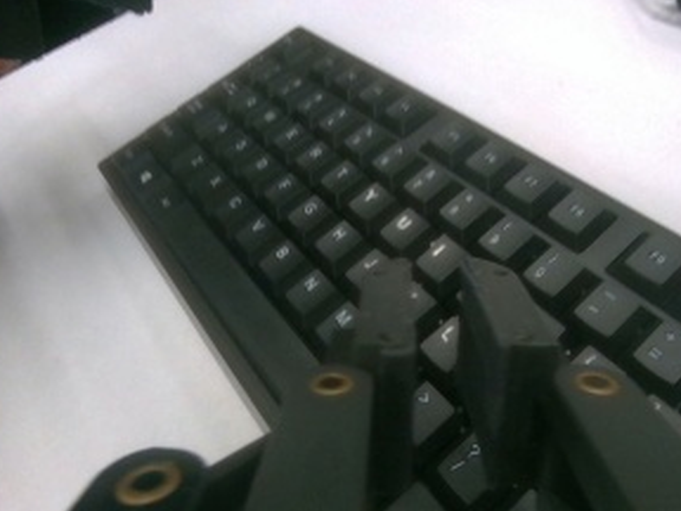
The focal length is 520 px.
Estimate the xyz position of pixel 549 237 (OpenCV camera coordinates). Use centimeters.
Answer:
(6.7, -0.6, 15.8)

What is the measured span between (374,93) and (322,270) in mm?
87

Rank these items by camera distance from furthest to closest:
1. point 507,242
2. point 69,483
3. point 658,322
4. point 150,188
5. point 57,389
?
point 150,188, point 57,389, point 69,483, point 507,242, point 658,322

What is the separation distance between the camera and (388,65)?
0.888 ft

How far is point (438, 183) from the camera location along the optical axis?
0.18m

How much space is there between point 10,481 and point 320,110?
18.1cm

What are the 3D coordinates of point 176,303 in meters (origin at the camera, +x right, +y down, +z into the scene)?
(-0.065, 0.019, 0.213)

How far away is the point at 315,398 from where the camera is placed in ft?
0.22

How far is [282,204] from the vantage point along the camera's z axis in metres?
0.20

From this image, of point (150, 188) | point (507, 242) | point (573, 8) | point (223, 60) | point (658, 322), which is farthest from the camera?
point (223, 60)

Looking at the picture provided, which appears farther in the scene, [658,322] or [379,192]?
[379,192]

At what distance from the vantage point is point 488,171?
176 millimetres

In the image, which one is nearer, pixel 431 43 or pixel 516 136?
pixel 516 136

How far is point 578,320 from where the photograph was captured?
0.14 m

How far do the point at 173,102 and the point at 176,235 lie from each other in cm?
12.5

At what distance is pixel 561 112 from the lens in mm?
215

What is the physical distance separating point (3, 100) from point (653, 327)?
399mm

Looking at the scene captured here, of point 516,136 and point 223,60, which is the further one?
point 223,60

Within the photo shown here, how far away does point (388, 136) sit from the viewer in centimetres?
20.3

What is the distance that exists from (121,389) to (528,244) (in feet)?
0.50

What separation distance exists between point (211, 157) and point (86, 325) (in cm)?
8.7

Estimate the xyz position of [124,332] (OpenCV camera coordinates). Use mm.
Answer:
(-85, 31, 212)

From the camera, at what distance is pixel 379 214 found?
0.18 m
